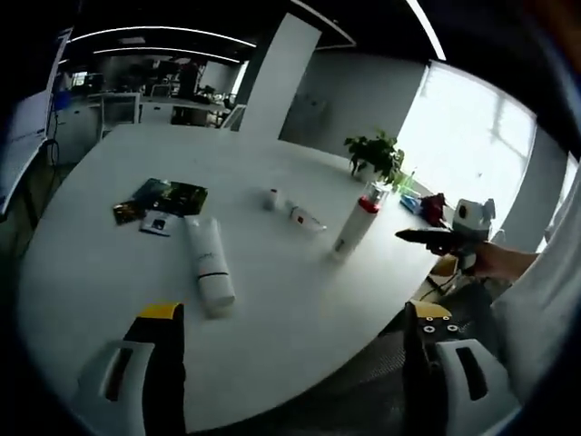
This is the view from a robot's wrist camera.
Operator: What's nearer the camera in this picture, point (371, 215) or point (300, 312)? Reply in plain English.
Robot: Point (300, 312) is closer to the camera.
Operator: So how far is the white table near (272, 272) from point (406, 156) (centimetres)? Reply in plain English.
Robot: The distance is about 263cm.
Operator: Of point (244, 363) and the white table near (272, 272), which lies nearer to the camera? Reply in plain English.
Robot: Point (244, 363) sits closer.
